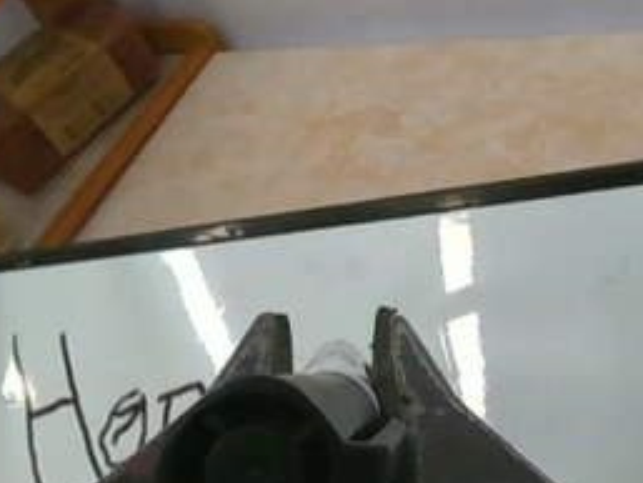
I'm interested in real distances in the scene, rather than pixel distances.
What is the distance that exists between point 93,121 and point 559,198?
1.911 ft

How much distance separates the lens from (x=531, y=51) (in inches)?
25.04

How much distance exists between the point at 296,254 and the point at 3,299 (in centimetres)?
10.1

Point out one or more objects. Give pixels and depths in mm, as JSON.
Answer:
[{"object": "black marker pen", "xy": [256, 471], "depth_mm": 85}]

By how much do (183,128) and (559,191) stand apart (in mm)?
535

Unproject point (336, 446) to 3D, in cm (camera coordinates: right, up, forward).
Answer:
(0.1, -1.7, 8.5)

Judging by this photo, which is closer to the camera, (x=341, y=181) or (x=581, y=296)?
(x=581, y=296)

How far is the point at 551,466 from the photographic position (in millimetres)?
239

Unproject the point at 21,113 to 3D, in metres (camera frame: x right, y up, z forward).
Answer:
(-0.221, 0.095, 0.730)

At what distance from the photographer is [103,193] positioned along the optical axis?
2.374 ft

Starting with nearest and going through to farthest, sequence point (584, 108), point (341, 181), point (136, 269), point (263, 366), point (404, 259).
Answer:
point (263, 366) < point (404, 259) < point (136, 269) < point (584, 108) < point (341, 181)

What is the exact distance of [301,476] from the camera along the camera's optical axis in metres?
0.084

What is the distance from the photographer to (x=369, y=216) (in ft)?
0.848

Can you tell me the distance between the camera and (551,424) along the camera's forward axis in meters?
0.239

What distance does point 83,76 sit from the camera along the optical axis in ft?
2.450

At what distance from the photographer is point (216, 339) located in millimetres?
278

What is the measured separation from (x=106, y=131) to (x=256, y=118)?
0.136 meters

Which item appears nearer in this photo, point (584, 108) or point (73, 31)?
point (584, 108)
